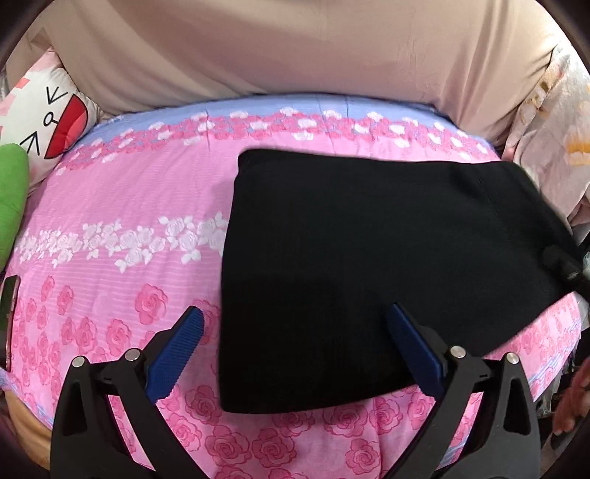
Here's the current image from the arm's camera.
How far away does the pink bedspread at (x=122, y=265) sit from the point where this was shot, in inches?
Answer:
7.4 in
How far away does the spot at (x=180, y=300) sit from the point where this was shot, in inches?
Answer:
6.9 in
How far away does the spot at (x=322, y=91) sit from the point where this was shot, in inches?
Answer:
17.5 in
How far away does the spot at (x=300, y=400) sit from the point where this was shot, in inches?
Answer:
3.9 in
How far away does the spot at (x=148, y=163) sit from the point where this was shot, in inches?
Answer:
11.8 in
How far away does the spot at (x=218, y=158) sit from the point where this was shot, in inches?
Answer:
11.9 in
